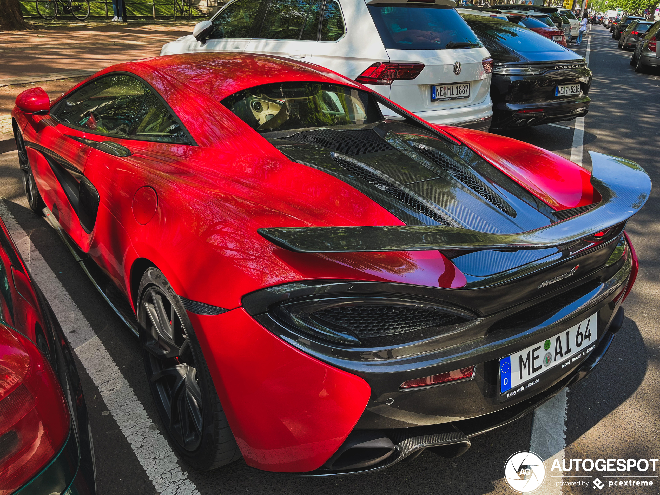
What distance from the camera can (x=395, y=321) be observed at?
1.54m

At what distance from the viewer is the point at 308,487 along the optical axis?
76.4 inches

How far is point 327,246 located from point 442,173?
1145mm

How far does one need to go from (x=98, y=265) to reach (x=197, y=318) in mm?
1264

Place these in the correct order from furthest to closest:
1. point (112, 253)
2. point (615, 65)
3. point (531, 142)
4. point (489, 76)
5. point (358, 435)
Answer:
point (615, 65), point (531, 142), point (489, 76), point (112, 253), point (358, 435)

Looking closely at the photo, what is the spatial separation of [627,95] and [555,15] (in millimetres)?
7299

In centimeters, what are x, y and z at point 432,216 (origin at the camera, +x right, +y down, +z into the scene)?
(39, -12, 193)

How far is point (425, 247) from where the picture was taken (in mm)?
1332

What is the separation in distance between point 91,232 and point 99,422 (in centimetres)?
95

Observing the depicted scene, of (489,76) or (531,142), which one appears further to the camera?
(531,142)

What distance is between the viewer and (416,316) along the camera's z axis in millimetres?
1554

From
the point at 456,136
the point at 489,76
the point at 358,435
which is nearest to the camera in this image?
the point at 358,435

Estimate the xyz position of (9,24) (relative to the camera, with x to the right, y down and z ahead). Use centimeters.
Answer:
(-895, -623, 1426)

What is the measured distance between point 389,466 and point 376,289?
0.55 m

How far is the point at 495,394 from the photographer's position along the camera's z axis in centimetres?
168

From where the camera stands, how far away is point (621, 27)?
35.3m

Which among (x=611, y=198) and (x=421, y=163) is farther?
(x=421, y=163)

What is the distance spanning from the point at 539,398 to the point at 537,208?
0.78 m

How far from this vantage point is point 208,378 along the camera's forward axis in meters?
1.71

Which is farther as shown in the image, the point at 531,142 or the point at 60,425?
the point at 531,142

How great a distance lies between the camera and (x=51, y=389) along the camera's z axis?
4.16ft

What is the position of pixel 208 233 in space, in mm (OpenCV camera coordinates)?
(-416, -47, 1753)

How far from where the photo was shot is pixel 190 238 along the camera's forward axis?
1.79m
